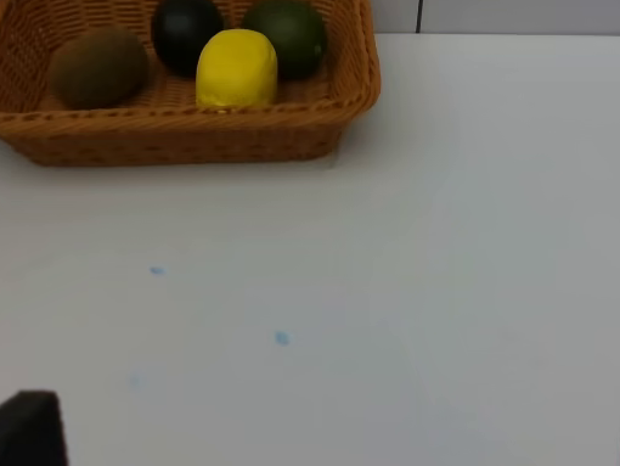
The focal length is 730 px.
Let me know the depth of the spot at (60,99). (Unit: centimetres) Answer in JSON.
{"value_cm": 56.9}

How far are the spot at (587,410) and the spot at (223,449) from each other in centimetres? Answer in JSON.
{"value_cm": 19.9}

Range to the spot at (18,243) in centimetres? Answer in JSON.
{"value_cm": 49.6}

From the camera, how far is the spot at (587,410) in centimetres? Answer in JSON.
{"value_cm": 40.1}

Looking at this photo, is the spot at (223,449) farther from the camera than the spot at (276,191)? Answer in JSON.
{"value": false}

The spot at (351,377) is how far from the camera in centimetres? Answer in JSON.
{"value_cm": 41.8}

